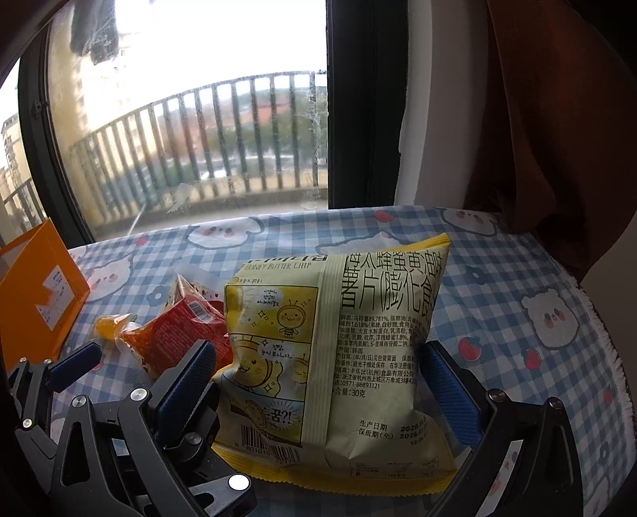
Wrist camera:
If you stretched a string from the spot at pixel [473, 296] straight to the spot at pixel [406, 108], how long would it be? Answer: about 307mm
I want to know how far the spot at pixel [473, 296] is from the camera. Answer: about 204mm
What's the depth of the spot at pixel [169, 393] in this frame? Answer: about 66mm
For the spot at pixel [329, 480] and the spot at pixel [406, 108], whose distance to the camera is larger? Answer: the spot at pixel [406, 108]
